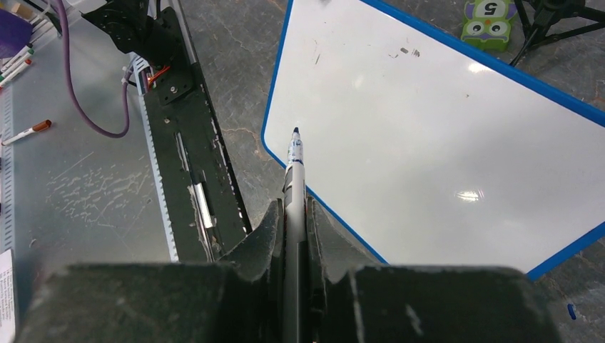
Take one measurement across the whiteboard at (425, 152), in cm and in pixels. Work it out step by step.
Real span ≈ 30.0 cm
Edges: (274, 77), (597, 239)
Span in the image = √((597 − 274)² + (239 − 77)²) = 361 px
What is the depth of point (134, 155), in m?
0.52
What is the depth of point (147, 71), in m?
0.56
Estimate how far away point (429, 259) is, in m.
0.28
